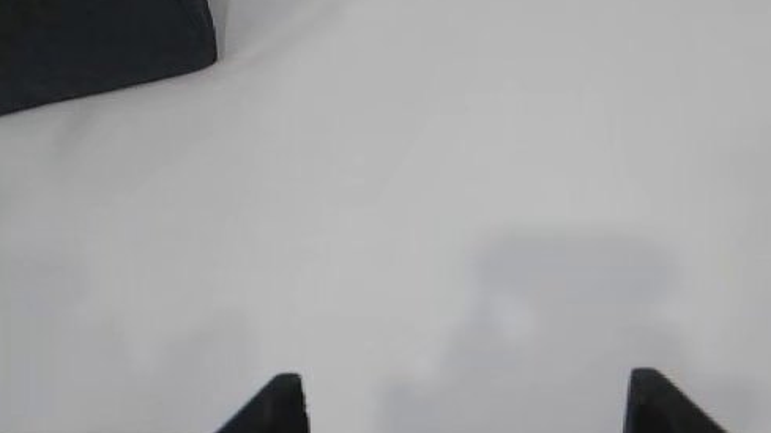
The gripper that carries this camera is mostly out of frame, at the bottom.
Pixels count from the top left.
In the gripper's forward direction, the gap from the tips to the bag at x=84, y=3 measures 369 millimetres.
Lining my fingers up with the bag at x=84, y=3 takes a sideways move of 206 millimetres to the left.
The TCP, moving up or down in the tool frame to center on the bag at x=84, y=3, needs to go 24 millimetres up.
